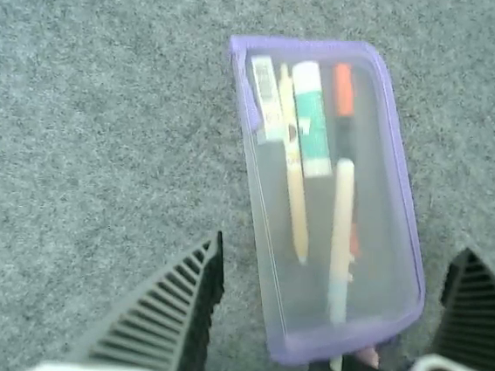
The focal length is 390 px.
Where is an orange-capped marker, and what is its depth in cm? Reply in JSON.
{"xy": [344, 93], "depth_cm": 29.9}
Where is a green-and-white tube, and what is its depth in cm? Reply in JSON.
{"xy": [311, 120], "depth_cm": 28.9}
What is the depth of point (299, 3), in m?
0.296
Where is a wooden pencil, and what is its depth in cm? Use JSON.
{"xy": [296, 190], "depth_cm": 28.3}
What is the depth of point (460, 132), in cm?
32.5
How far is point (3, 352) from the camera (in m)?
0.225
